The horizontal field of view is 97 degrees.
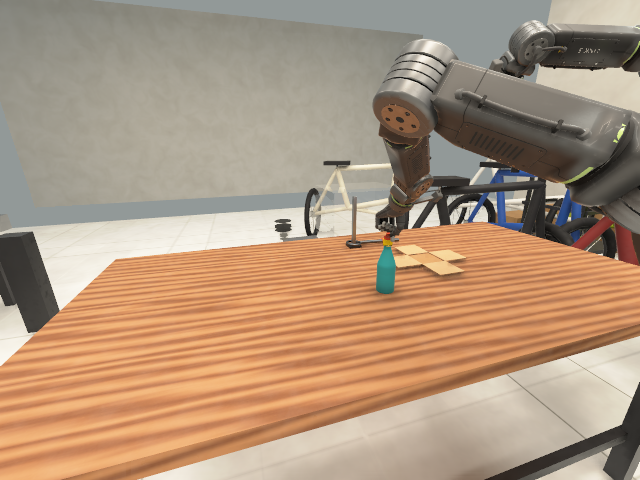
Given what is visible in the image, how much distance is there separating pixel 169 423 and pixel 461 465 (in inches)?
47.29

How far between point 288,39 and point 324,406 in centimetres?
844.8

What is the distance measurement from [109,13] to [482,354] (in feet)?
28.831

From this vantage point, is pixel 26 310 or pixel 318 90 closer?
pixel 26 310

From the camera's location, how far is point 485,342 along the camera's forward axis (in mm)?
645

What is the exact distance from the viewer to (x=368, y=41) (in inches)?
298.10

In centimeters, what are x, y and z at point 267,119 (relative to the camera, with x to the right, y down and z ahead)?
(-138.1, -317.0, 743.3)

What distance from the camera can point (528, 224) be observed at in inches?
81.54

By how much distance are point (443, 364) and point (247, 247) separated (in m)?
0.952

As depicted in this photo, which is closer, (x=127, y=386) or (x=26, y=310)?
(x=127, y=386)

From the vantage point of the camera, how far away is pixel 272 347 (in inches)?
25.18

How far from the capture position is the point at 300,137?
307.09 inches

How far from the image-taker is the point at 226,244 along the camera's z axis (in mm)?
3800

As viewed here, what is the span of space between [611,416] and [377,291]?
55.84 inches

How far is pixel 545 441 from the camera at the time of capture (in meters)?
1.209

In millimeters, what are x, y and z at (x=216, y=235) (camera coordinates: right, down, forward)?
(-1542, -67, 4209)

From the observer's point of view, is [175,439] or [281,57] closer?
[175,439]

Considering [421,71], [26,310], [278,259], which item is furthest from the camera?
[26,310]

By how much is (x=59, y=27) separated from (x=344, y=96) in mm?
6378

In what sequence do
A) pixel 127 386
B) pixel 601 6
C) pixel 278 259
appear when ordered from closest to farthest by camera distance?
1. pixel 127 386
2. pixel 278 259
3. pixel 601 6

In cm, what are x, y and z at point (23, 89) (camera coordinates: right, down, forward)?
(-623.7, -316.6, 594.4)

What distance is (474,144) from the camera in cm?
37.6

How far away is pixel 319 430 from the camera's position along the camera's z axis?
4.172 ft
